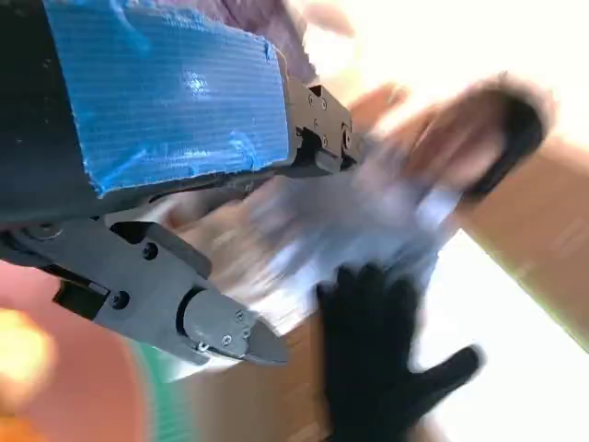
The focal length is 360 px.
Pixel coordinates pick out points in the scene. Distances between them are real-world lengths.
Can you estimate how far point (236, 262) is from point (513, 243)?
Approx. 86.4in.

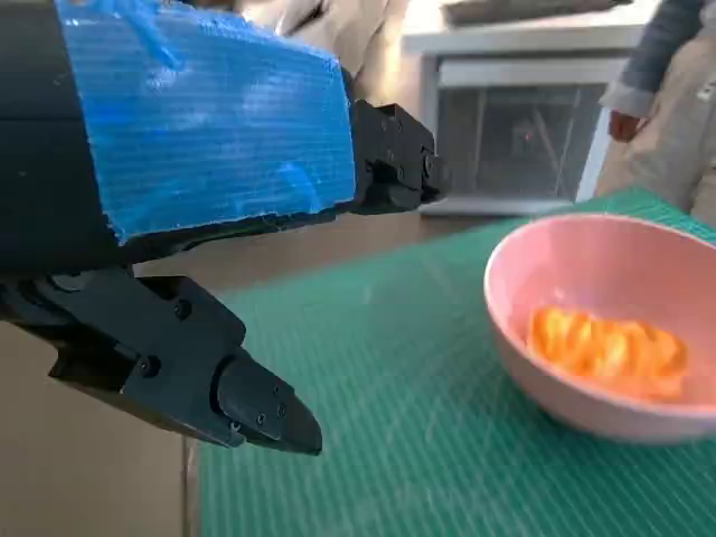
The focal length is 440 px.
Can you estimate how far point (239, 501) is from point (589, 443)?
Approx. 10.0in.

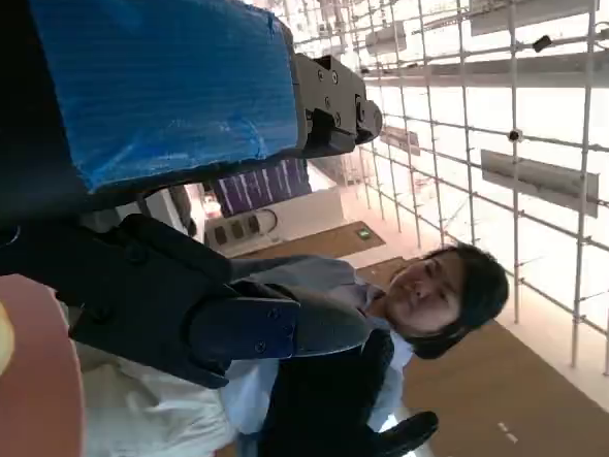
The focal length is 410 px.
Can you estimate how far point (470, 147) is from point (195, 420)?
Approx. 129.1in.

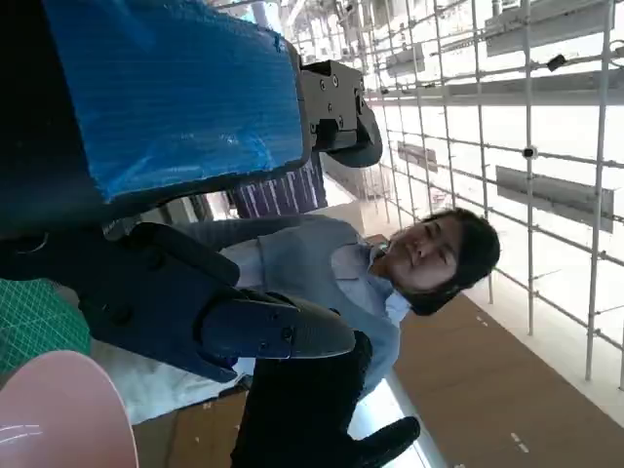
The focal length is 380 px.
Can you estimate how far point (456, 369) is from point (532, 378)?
Approx. 18.9in.

